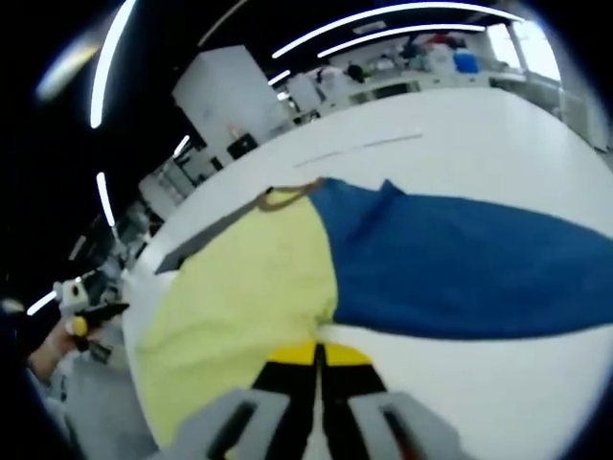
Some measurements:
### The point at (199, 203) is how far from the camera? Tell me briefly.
Approximately 32.0 inches.

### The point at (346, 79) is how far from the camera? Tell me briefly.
Approximately 68.8 inches.

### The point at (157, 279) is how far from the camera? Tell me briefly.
Approximately 17.2 inches.

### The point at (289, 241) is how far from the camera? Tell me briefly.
Approximately 8.9 inches.

